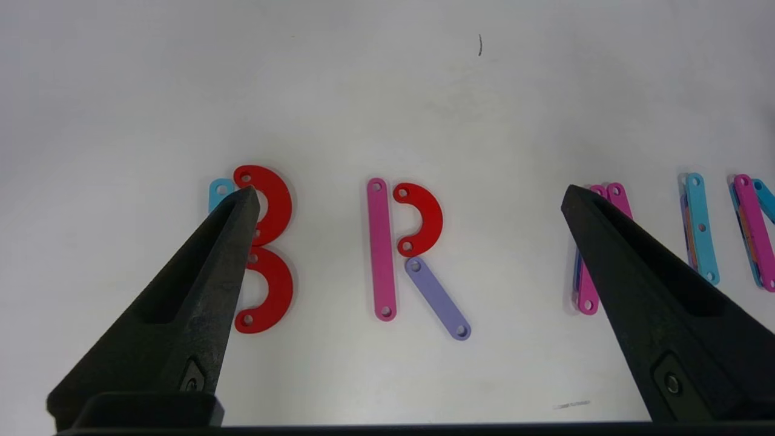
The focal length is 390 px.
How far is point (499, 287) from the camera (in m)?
0.37
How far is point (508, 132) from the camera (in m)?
0.40
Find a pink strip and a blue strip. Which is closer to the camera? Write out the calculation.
Pink strip: pixel (383, 277), depth ≈ 34.7 cm
Blue strip: pixel (695, 183), depth ≈ 42.0 cm
Comparison: 34.7 < 42.0
Answer: pink strip
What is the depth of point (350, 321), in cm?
34.0
